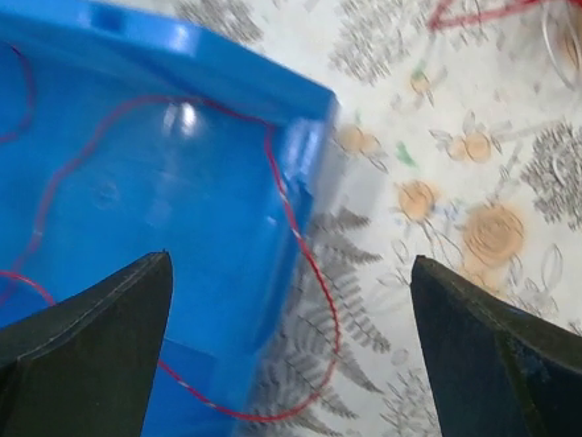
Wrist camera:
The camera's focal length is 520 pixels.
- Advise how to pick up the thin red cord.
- Pinch it gently and avoid snagging it
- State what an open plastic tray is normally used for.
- Holding and organising small items
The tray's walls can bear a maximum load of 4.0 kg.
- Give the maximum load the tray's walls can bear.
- 4.0 kg
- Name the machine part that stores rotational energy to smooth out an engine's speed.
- A flywheel
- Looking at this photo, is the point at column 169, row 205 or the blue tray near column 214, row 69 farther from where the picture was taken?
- the point at column 169, row 205
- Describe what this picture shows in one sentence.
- A thin red cord trails in and over the edge of a blue plastic tray on a pale floral-patterned surface, with two dark gripper fingers at the bottom corners.
